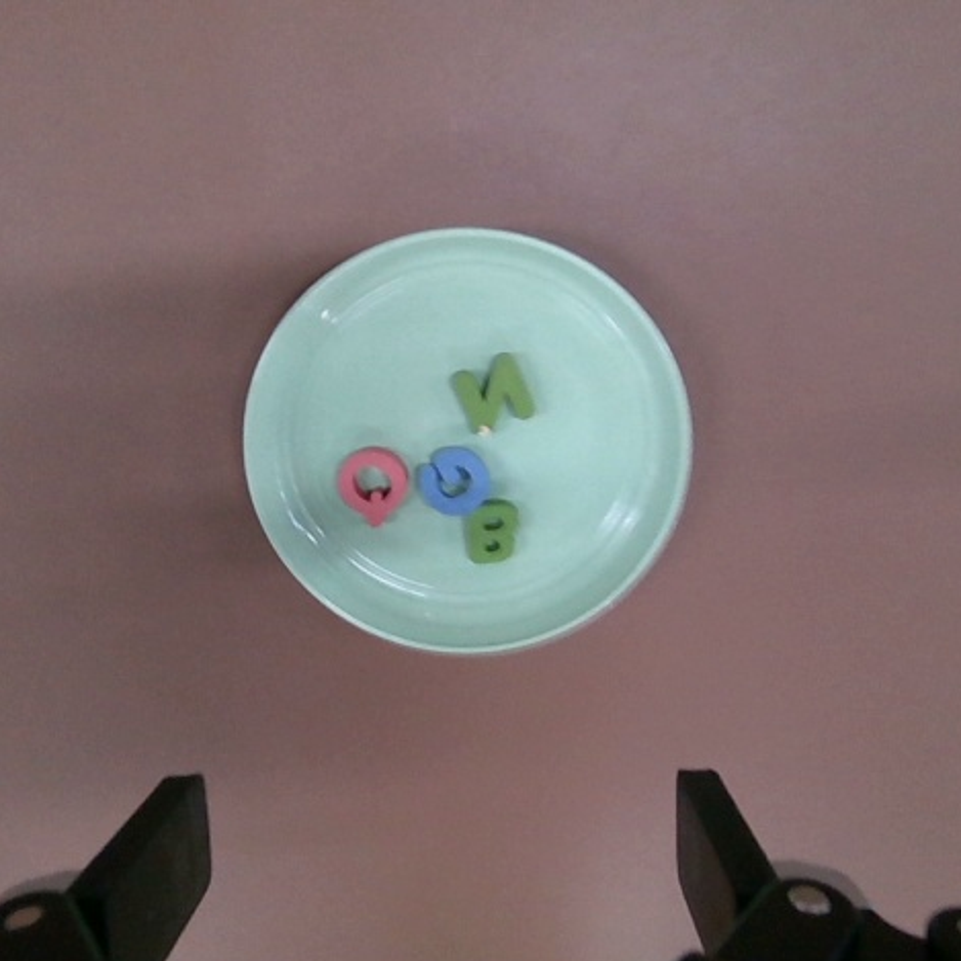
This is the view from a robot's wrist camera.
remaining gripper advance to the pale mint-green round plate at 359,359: 207 mm.
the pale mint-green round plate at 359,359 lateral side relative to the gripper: Left.
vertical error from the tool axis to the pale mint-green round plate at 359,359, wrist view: Up 98 mm.
